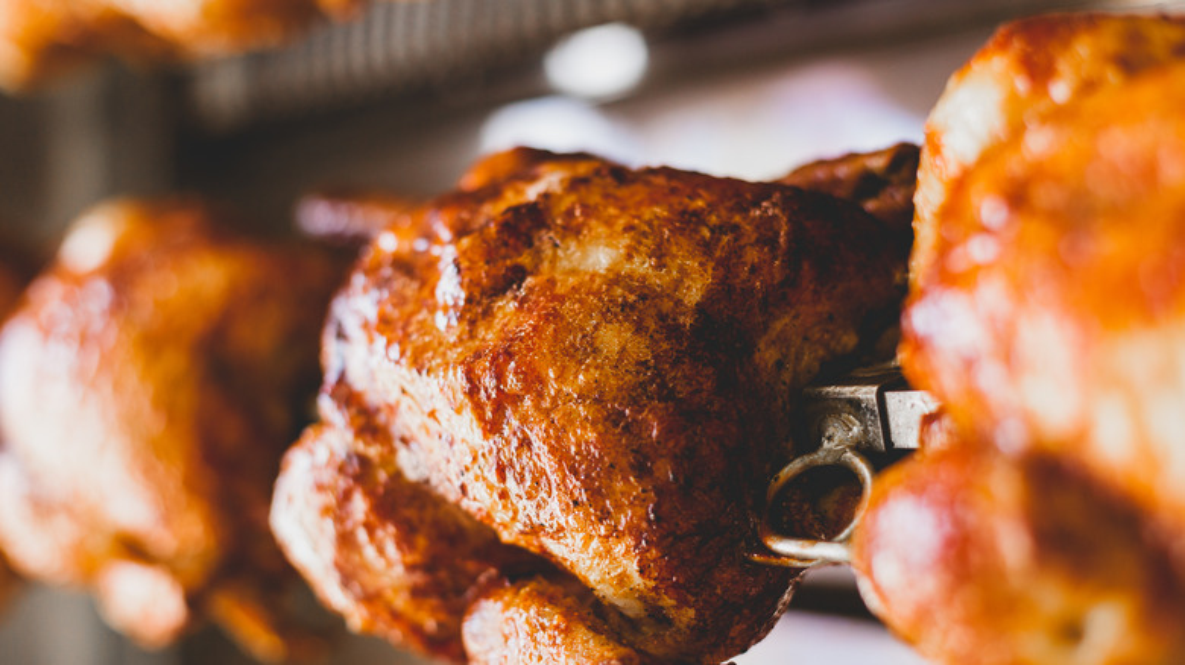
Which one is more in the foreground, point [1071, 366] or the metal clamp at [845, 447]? Point [1071, 366].
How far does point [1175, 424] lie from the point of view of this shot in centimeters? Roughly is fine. About 29 cm.
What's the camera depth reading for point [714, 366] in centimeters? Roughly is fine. About 40 cm.
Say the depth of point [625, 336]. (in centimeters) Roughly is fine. About 40 cm.
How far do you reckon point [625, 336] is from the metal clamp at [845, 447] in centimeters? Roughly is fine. About 6 cm.
